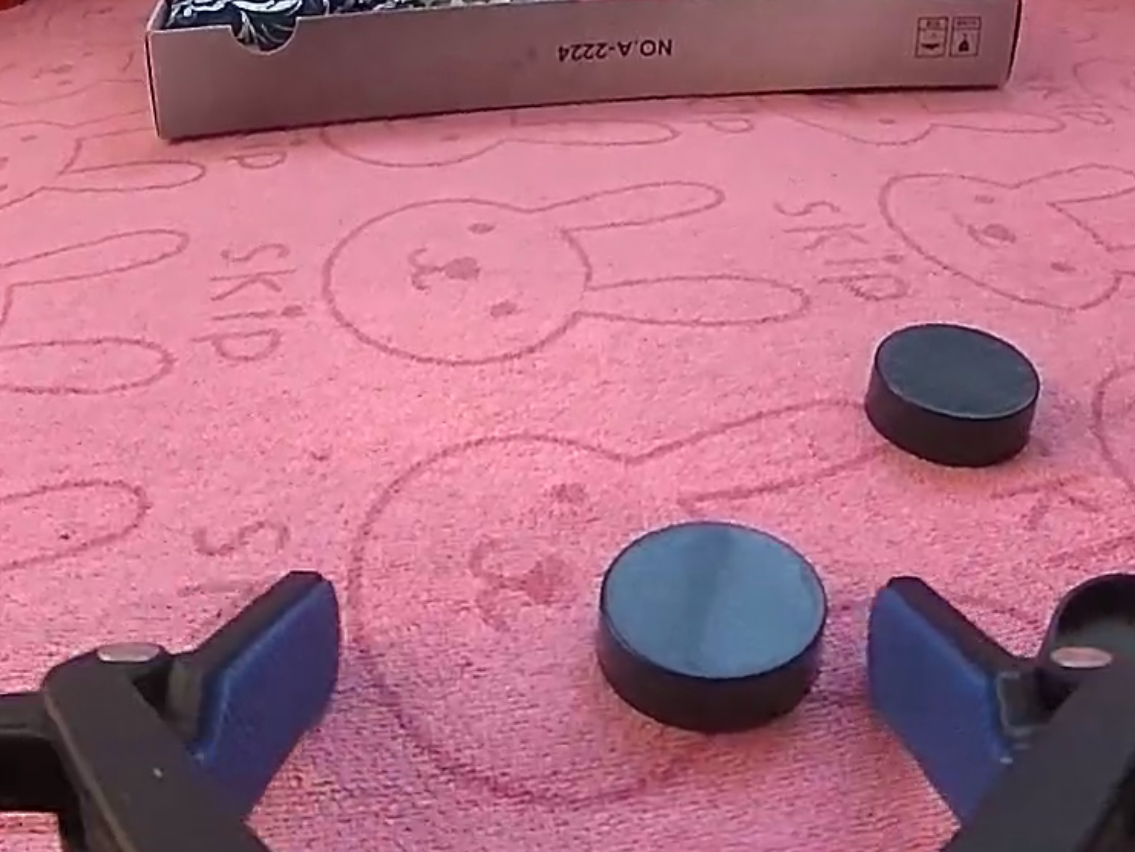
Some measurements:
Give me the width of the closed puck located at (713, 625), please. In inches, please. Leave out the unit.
1.2
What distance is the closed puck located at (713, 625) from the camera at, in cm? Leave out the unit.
15.6
